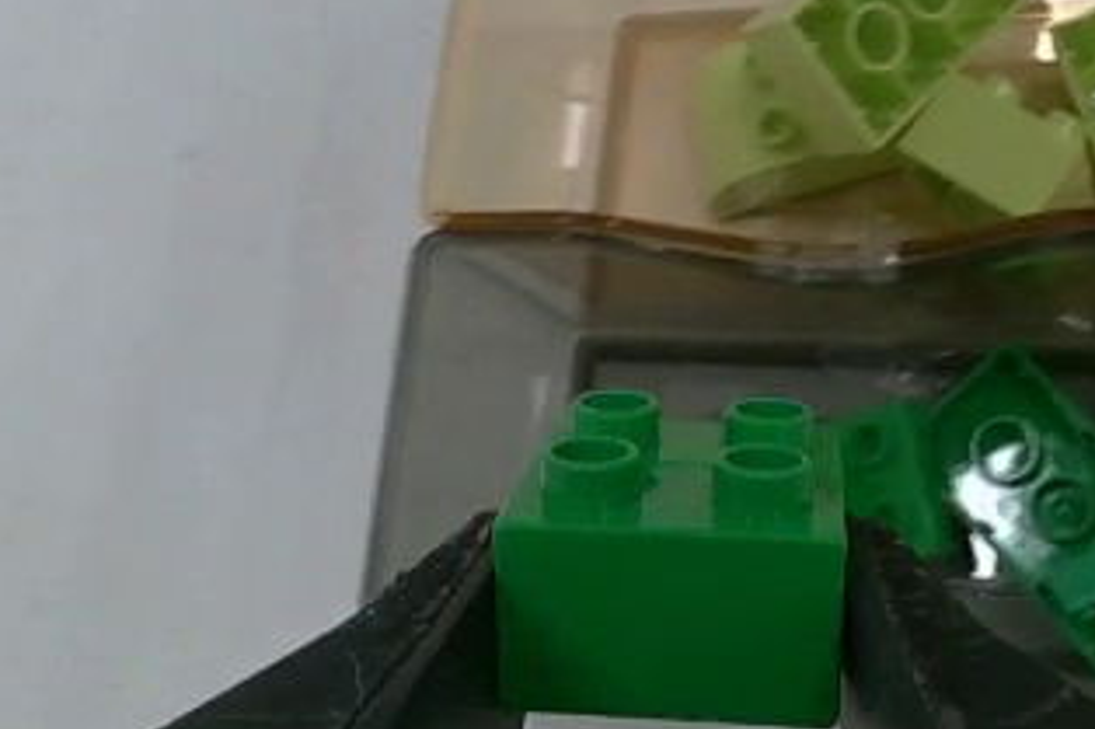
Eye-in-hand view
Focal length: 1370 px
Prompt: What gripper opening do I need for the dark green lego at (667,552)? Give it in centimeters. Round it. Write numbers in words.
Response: three centimetres

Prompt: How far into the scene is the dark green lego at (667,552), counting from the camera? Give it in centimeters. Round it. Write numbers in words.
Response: twelve centimetres

